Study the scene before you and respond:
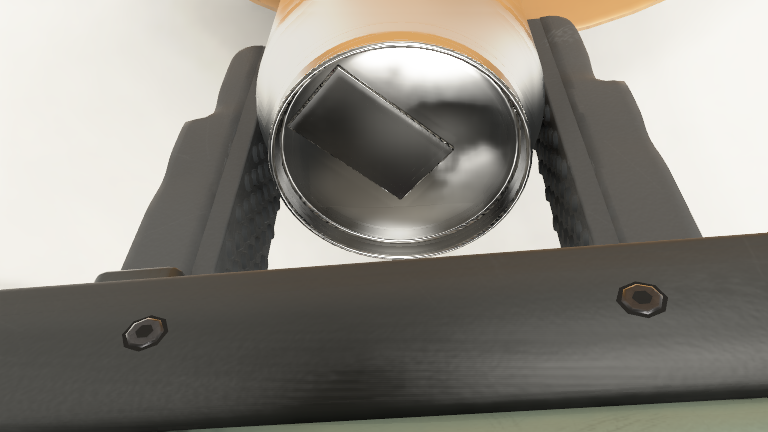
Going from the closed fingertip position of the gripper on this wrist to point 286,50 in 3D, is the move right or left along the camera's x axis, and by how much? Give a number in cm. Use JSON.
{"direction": "left", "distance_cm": 2.0}

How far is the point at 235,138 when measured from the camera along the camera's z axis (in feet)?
0.421

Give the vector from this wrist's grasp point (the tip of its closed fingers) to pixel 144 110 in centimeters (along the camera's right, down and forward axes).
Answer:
(-10.2, -1.1, 13.5)

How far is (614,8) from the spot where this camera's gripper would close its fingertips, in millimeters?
88

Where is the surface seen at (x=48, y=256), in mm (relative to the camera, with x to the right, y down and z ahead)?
(-162, 20, 349)

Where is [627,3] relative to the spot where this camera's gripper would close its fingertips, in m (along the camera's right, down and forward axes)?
(0.067, -0.031, 0.052)

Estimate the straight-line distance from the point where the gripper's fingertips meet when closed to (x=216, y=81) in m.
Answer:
0.146

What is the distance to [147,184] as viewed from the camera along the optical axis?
320 mm

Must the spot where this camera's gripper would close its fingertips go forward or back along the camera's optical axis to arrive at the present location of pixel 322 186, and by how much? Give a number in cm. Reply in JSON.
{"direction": "back", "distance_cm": 3.6}

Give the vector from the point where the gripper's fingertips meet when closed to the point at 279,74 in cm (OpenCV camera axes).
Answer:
(-2.1, 0.9, -4.3)

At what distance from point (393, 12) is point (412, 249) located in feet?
0.142

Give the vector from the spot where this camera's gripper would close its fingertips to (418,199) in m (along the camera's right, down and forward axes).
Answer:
(0.002, 0.029, -0.034)

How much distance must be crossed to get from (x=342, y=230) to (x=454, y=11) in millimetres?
44

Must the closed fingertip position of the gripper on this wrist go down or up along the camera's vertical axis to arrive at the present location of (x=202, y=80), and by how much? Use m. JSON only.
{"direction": "up", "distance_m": 0.022}

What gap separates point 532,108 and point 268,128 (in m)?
0.044

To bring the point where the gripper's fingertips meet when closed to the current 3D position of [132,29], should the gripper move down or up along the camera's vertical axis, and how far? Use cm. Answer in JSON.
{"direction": "up", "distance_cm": 3.9}

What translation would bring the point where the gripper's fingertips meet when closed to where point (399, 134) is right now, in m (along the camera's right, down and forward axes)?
(-0.002, 0.019, -0.044)

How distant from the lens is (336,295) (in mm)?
76

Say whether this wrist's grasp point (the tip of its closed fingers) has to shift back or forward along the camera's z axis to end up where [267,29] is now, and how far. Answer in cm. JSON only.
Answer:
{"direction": "forward", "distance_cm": 11.2}

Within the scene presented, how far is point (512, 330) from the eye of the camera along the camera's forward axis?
70 mm
